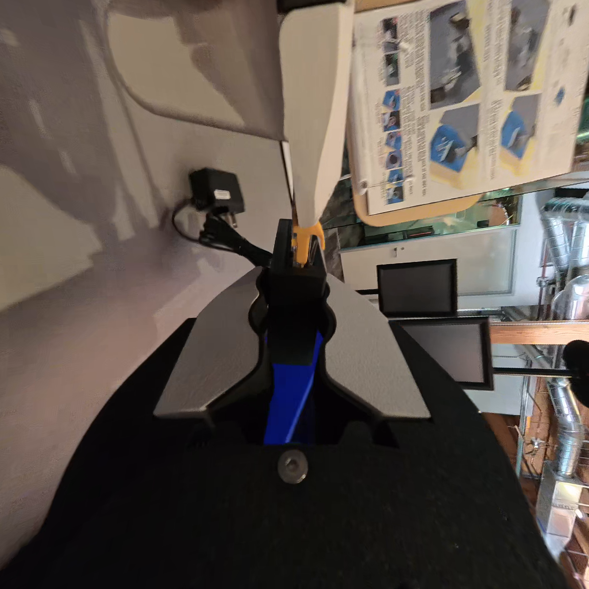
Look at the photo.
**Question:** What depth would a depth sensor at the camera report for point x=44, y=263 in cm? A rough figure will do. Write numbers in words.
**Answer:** fourteen centimetres

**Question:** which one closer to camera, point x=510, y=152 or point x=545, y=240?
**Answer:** point x=510, y=152

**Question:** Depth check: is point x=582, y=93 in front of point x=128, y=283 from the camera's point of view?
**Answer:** nope

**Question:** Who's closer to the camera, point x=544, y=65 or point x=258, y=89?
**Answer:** point x=258, y=89

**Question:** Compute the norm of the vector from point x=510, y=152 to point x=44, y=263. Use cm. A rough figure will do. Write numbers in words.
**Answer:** sixty-four centimetres

